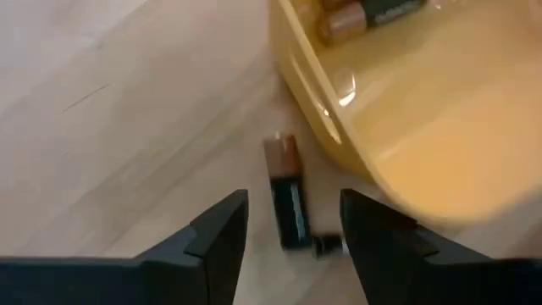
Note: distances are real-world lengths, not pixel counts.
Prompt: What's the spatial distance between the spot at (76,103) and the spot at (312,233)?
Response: 11.5 cm

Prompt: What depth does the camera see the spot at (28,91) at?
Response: 10.9 cm

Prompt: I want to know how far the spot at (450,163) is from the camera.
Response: 10.8 cm

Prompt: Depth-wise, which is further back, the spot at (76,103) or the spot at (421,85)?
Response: the spot at (421,85)

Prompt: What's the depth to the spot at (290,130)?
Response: 12.5 cm

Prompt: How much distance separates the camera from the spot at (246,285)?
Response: 12.5 cm

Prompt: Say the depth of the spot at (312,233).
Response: 12.7 cm

